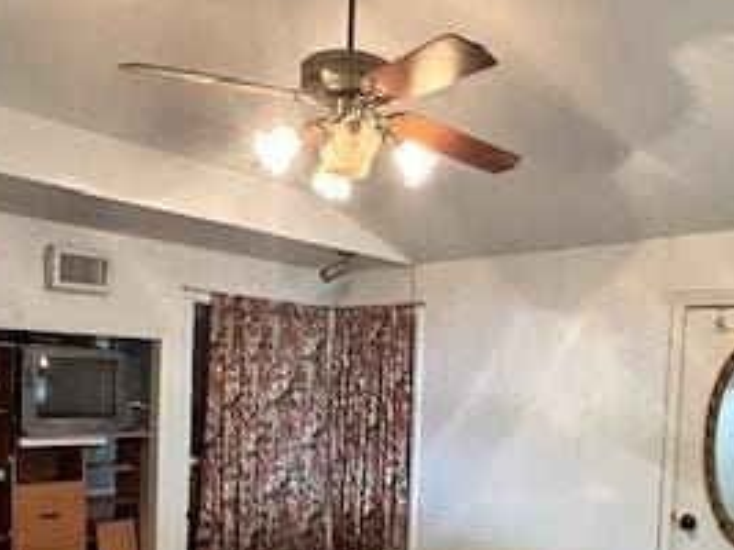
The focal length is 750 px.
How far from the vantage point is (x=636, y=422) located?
3.56 meters

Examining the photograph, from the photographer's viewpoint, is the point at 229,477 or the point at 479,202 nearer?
the point at 479,202

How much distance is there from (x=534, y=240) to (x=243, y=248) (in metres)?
1.76

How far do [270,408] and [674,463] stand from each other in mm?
2594

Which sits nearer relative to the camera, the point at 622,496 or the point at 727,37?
the point at 727,37

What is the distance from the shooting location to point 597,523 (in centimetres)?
364

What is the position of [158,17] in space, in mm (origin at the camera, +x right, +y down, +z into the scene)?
(-653, -780, 2628)

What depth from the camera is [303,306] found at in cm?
518

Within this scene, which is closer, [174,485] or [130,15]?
[130,15]

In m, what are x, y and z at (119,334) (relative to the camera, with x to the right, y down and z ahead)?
(-1.40, 0.37, 4.38)

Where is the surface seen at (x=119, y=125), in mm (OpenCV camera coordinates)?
(-1055, -604, 3489)

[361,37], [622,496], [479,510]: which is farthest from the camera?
[479,510]

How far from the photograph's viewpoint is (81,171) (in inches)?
138

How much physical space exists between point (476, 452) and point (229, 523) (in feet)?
5.47

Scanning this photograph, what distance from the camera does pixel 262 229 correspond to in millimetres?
4146

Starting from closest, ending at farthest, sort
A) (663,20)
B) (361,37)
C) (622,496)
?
(663,20) < (361,37) < (622,496)

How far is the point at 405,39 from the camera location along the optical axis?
8.99ft

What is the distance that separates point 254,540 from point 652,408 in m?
2.71

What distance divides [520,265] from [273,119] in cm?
166

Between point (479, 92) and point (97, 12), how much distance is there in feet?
4.28

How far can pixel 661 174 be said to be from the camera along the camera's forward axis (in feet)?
10.4

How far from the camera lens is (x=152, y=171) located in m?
3.74

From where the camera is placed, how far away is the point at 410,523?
4.59 metres
